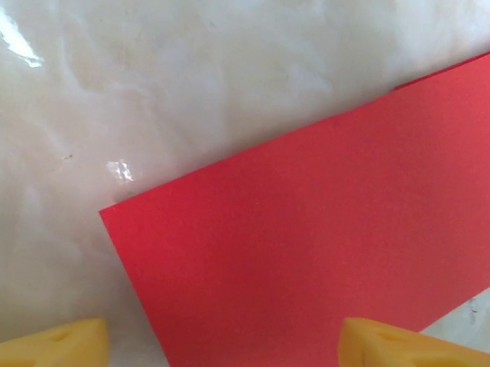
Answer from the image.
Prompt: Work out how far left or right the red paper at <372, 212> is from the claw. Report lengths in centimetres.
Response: 4.8 cm to the right

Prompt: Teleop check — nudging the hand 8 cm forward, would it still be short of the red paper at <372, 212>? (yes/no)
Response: no

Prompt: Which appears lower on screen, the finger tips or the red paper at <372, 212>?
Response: the finger tips

